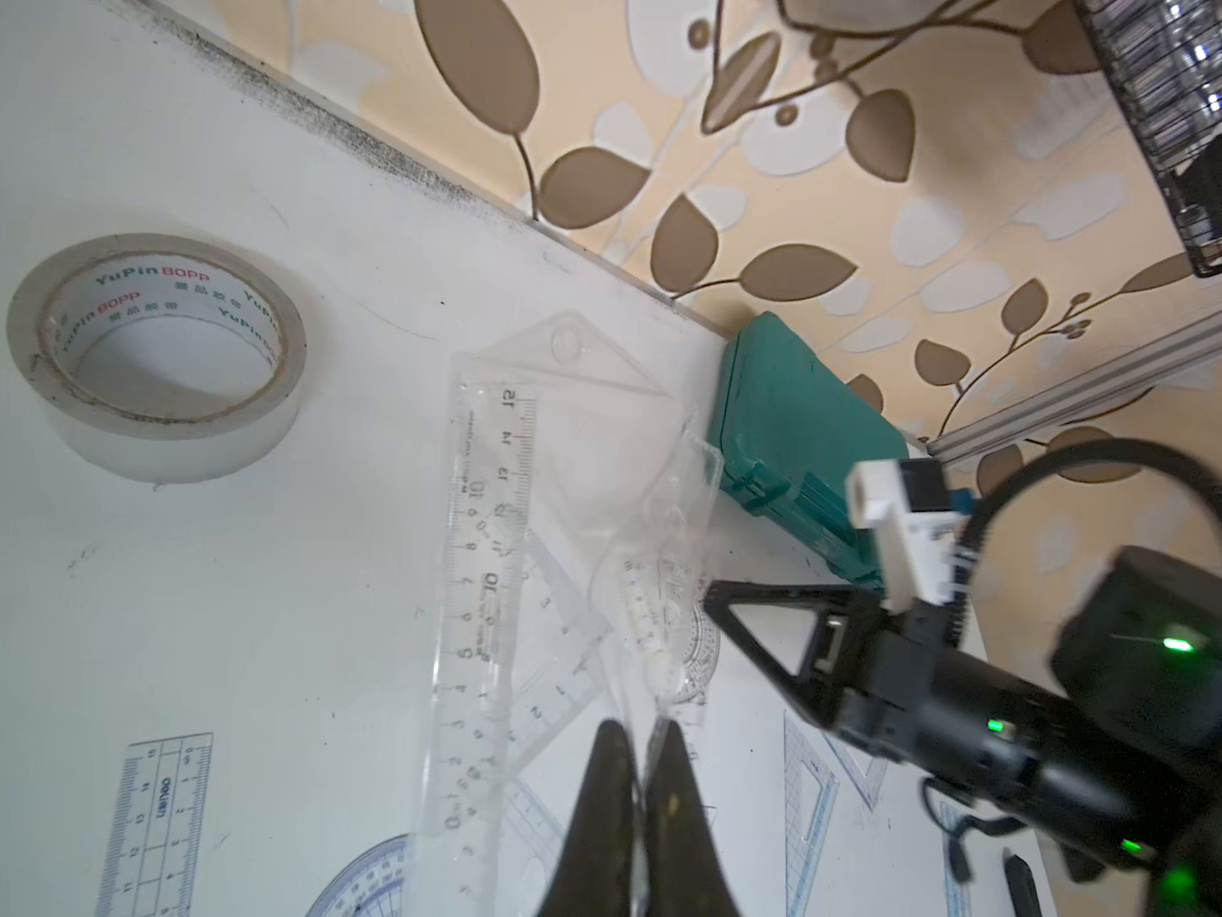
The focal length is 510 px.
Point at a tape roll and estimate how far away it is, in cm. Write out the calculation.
Position in the image: (160, 437)
Edge pixels: (133, 479), (172, 236)
Apparent size = √((172 − 133)² + (479 − 236)²) = 246 px
Actual size ≈ 10.4 cm
Depth = focal length × actual size / apparent size = 510 × 10.4 / 246 = 21.6 cm
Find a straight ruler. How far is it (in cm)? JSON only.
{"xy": [165, 769], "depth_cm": 20.5}
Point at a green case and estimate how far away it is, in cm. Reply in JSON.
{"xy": [791, 431], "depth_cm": 45.8}
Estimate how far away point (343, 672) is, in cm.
25.0
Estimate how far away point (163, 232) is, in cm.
27.8
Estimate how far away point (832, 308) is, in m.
0.57
